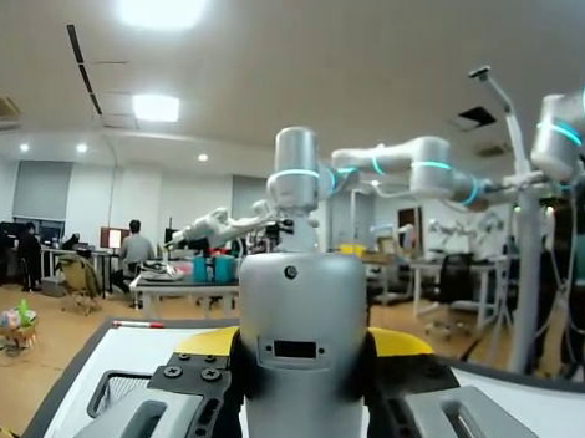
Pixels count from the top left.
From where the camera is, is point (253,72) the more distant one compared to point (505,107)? Yes.
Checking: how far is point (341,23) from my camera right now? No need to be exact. Approx. 5 ft.
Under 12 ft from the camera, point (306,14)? Yes.
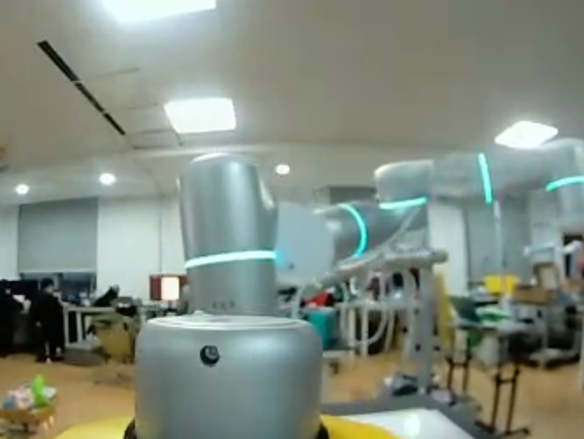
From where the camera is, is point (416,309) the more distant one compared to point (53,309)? No.
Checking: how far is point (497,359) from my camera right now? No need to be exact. Approx. 11 ft.
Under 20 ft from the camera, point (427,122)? Yes.
